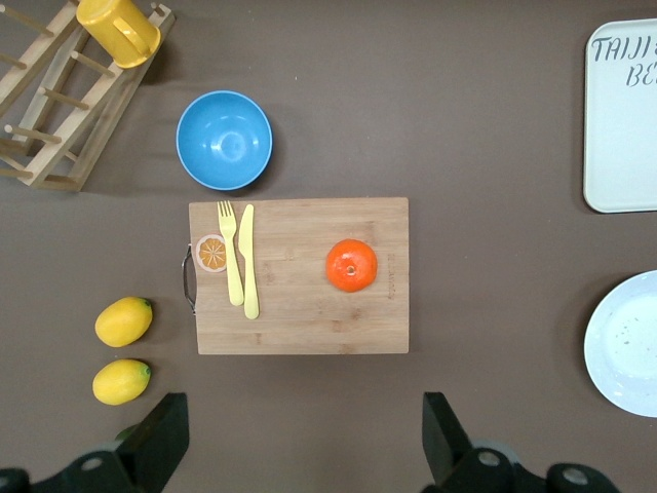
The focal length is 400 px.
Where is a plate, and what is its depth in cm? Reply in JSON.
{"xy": [621, 331], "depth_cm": 60.3}
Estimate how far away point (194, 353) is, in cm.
63.9
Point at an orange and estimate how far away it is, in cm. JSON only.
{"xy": [352, 264], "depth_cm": 54.2}
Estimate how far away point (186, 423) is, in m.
0.150
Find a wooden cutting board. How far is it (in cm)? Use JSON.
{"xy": [309, 317], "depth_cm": 61.1}
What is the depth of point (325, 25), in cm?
57.8
